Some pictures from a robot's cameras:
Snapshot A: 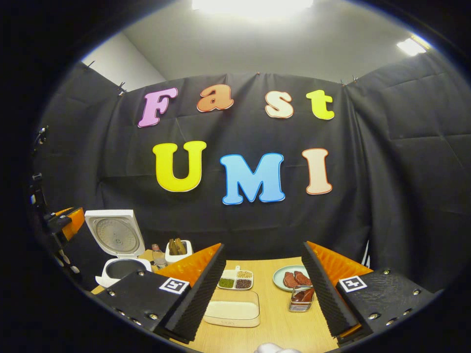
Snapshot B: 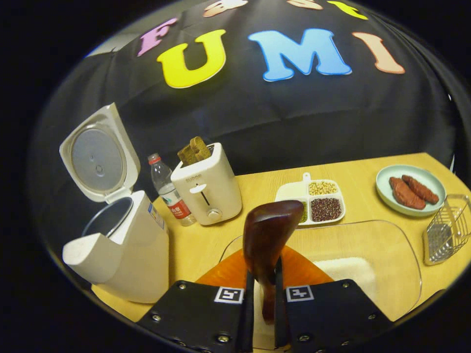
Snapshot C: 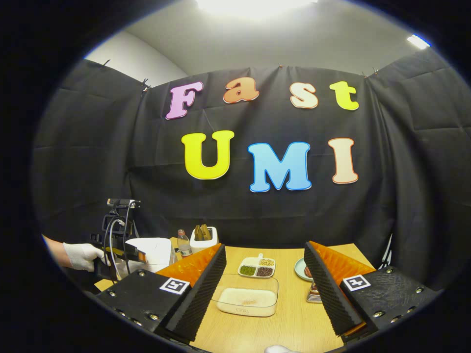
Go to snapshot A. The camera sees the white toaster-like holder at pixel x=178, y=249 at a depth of 23 inches.
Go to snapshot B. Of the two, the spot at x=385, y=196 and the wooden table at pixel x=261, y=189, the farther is the wooden table at pixel x=261, y=189.
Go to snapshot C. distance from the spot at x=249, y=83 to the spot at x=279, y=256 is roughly 46 inches
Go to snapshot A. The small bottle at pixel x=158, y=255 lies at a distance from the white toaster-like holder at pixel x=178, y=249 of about 4 inches.
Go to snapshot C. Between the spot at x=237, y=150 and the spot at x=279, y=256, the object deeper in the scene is the spot at x=237, y=150.
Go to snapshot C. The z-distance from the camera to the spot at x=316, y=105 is 31 inches.
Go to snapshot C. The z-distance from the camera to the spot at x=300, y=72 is 33 inches.
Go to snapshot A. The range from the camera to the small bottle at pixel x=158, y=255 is 21 inches.
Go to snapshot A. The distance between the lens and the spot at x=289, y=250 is 31 inches.
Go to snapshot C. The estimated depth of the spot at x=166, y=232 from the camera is 39 inches.
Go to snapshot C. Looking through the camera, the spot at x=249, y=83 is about 35 inches away.
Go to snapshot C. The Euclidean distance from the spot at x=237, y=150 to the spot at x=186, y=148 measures 12 inches.
